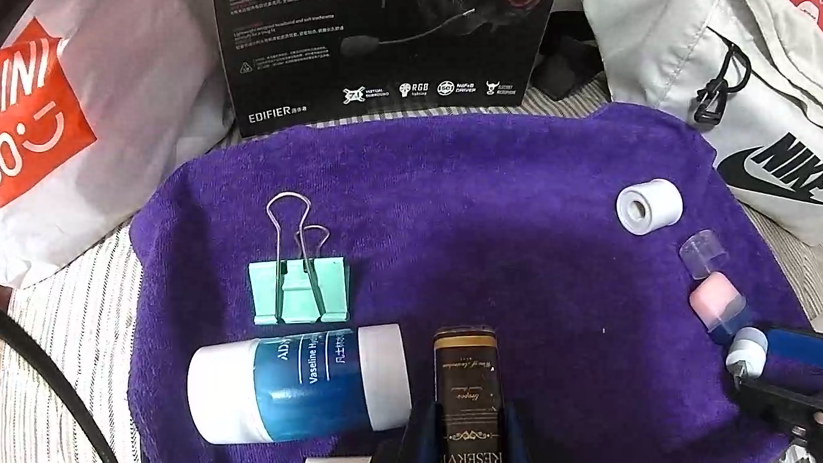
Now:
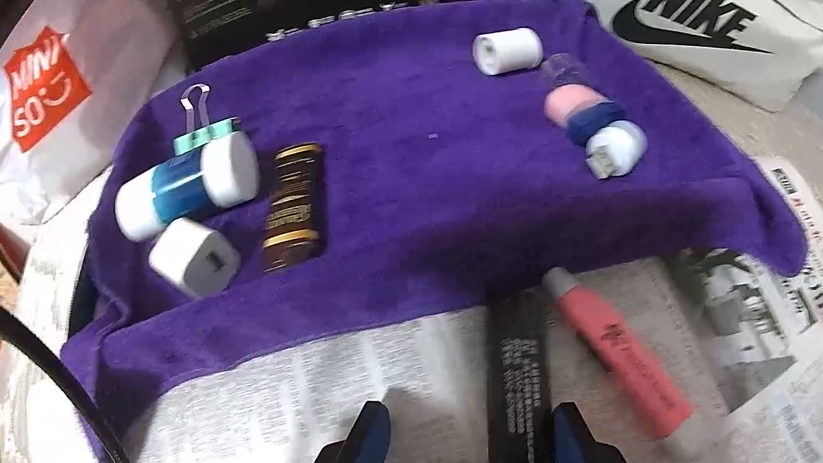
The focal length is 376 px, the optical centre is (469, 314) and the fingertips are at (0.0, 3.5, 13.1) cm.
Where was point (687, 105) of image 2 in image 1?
[785, 288]
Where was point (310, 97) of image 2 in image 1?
[435, 220]
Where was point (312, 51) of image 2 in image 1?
[435, 149]
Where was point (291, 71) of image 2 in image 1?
[405, 173]
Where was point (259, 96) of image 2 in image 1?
[363, 201]
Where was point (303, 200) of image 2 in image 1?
[491, 442]
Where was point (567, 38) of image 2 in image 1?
[695, 191]
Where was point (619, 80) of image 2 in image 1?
[738, 256]
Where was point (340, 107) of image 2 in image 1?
[479, 248]
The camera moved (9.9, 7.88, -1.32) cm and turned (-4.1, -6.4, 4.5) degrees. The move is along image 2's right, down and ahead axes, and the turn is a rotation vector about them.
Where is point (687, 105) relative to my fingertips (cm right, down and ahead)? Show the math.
Same point in image 1: (785, 288)
Lens distortion: too large to triangulate
Depth by eye ≈ 15.4 cm
Right of the camera ≈ 11.8 cm
Down from the camera ≈ -11.3 cm
Offset = (right, down, depth) − fingertips = (11.8, -11.3, 15.4) − (0.0, 3.5, 13.1) = (11.8, -14.8, 2.3) cm
Would closing now pinch that exact spot? no
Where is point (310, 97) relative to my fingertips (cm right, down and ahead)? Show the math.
Same point in image 1: (435, 220)
Lens distortion: too large to triangulate
Depth by eye ≈ 19.2 cm
Right of the camera ≈ -10.0 cm
Down from the camera ≈ -13.7 cm
Offset = (right, down, depth) − fingertips = (-10.0, -13.7, 19.2) − (0.0, 3.5, 13.1) = (-10.0, -17.2, 6.1) cm
Would closing now pinch that exact spot? no
